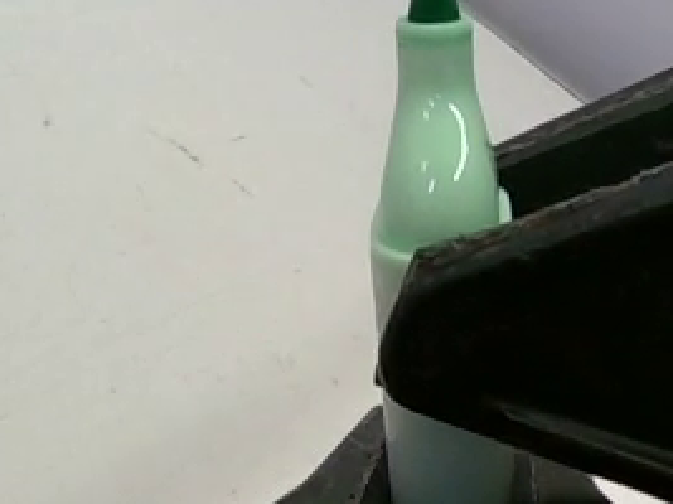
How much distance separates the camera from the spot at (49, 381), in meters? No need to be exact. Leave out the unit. 0.43
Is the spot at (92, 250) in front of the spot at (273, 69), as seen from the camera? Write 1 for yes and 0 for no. 1
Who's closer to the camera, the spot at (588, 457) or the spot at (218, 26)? spot at (588, 457)
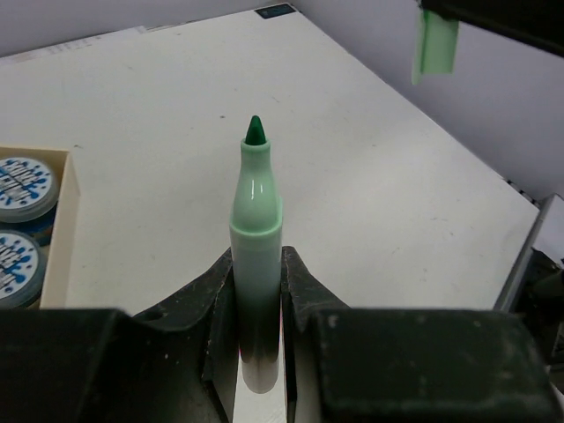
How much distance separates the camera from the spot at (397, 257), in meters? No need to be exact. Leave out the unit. 0.49
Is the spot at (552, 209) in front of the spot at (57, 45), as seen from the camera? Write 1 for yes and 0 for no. 0
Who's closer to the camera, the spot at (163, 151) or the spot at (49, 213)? spot at (49, 213)
